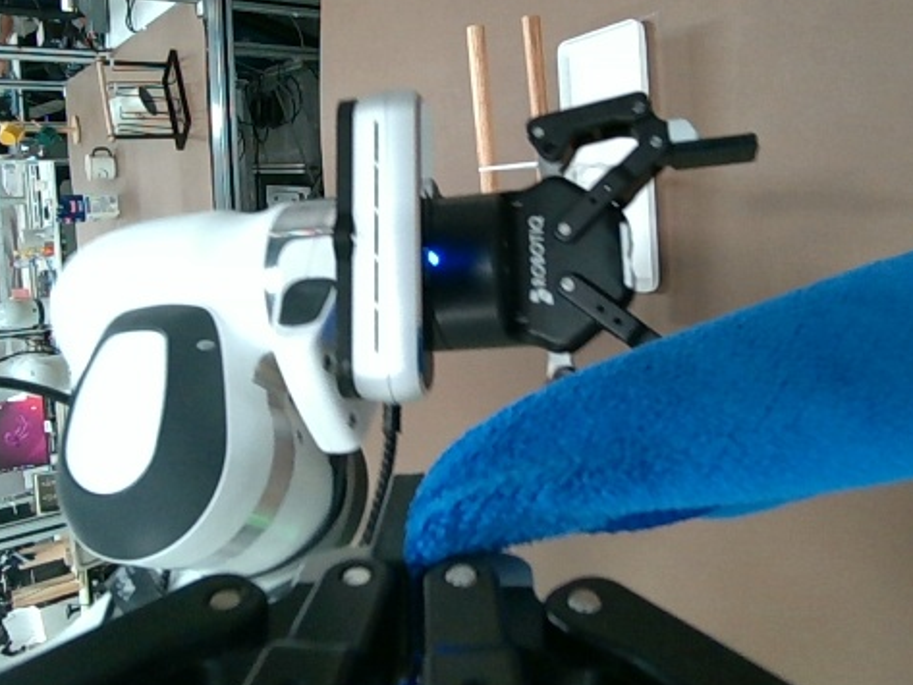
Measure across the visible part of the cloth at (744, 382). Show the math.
True size ≈ 3.5 cm
Endpoints: (731, 315), (768, 506)
Size in the image = √((768 - 731)² + (506 - 315)²) = 195 px
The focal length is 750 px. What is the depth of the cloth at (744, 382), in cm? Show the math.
Distance = focal length × true size / size in the image = 750 × 3.5 / 195 = 13.5 cm
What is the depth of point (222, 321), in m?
0.353
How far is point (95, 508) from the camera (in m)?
0.326
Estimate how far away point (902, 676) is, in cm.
51.1
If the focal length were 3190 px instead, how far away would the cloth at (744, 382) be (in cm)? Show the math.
Distance = focal length × true size / size in the image = 3190 × 3.5 / 195 = 57.3 cm
